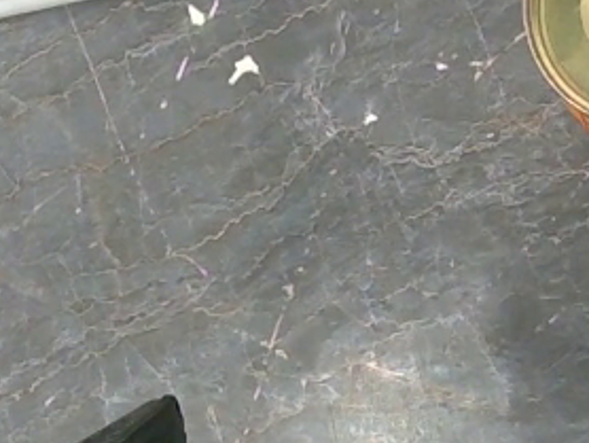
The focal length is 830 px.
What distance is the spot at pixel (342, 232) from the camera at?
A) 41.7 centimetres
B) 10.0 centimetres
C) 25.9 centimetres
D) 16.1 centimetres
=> C) 25.9 centimetres
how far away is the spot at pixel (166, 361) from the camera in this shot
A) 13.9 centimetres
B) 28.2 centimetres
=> B) 28.2 centimetres
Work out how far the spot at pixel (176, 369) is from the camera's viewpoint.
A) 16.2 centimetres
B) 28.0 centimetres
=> B) 28.0 centimetres
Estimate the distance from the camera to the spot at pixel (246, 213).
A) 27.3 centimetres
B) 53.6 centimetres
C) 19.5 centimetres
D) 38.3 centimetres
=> A) 27.3 centimetres
